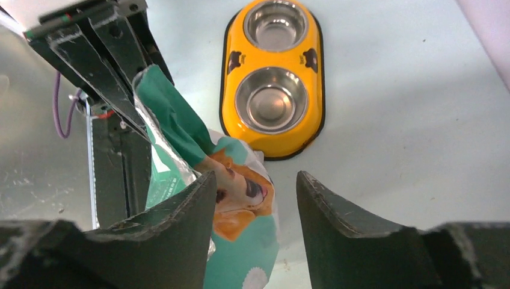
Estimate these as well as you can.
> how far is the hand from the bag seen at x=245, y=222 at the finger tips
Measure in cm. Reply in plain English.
The separation between the fingertips and the bag seen at x=245, y=222 measures 9.9 cm.
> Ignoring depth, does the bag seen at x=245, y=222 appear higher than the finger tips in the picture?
No.
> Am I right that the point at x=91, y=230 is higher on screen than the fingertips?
No.
